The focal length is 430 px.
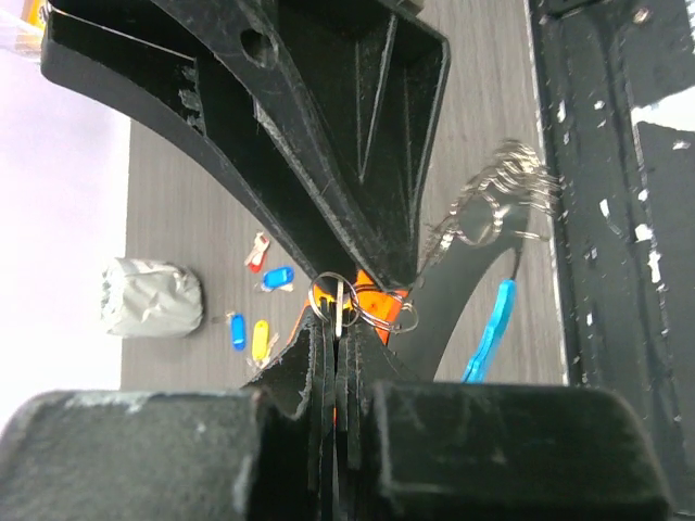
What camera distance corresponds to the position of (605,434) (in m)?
0.032

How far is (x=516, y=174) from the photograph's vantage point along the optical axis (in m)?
0.389

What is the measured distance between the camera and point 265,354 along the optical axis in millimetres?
539

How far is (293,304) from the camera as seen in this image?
0.524m

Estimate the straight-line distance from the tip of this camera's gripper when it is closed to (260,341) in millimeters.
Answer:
419

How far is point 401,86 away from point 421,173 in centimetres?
3.0

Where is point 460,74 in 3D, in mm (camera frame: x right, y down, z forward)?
(114, -191, 430)

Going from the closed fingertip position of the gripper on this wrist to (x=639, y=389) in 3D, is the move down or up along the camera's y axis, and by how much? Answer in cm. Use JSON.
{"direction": "down", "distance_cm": 7.8}

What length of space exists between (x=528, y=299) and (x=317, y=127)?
319mm

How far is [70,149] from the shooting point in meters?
0.726

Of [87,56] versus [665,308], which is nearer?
[87,56]

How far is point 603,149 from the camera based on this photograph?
35.1cm

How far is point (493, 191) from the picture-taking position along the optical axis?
15.72 inches

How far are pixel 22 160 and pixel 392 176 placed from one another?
0.764m

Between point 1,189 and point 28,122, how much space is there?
0.400ft

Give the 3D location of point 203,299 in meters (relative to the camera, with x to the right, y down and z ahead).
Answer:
(-0.211, 0.053, 0.622)

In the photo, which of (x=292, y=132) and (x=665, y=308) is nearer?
(x=292, y=132)

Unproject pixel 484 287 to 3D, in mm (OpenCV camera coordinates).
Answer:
(126, 23, 395)

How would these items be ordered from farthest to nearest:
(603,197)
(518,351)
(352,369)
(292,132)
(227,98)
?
(518,351)
(603,197)
(227,98)
(292,132)
(352,369)

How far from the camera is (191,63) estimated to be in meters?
0.137

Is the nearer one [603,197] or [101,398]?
[101,398]

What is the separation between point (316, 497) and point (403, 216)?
0.086 m

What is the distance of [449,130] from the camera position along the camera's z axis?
0.431 meters

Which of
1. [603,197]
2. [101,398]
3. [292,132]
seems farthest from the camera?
[603,197]

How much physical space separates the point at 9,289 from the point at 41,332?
0.264ft

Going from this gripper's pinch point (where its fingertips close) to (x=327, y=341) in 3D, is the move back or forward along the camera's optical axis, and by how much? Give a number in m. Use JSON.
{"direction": "back", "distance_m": 0.041}

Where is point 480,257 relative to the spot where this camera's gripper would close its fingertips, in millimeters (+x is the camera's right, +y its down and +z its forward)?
(127, -23, 250)
